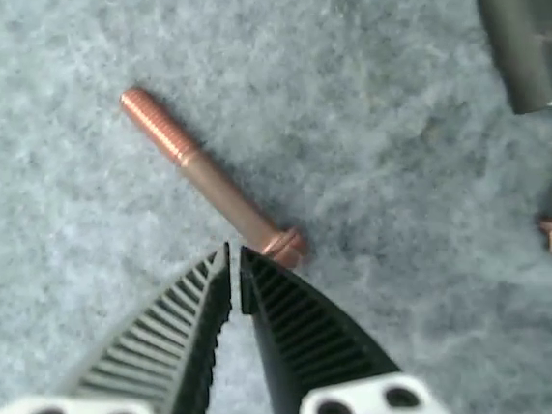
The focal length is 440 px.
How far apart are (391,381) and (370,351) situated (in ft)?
0.040

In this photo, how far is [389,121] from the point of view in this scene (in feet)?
0.466

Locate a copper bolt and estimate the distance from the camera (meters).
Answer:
(210, 177), 0.151 meters

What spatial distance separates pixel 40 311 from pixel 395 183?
15.0 cm

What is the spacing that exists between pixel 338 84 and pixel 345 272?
0.064m

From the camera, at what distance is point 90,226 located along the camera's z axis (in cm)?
17.2

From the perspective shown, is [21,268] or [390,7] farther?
[21,268]

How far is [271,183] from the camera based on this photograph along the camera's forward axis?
154mm

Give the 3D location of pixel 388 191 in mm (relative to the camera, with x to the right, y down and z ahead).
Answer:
(37, -5, 145)

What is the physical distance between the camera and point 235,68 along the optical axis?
155 mm

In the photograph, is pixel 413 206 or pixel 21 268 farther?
pixel 21 268

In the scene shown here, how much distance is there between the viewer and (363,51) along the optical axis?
0.144m

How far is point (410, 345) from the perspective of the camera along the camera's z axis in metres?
0.150

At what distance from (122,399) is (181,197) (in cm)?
9.3

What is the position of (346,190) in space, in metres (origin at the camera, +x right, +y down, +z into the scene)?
(0.024, -0.006, 0.147)

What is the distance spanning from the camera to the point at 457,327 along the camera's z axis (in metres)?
0.146

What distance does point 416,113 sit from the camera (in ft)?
0.461

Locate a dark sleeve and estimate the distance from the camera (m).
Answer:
(534, 42), 0.124 m
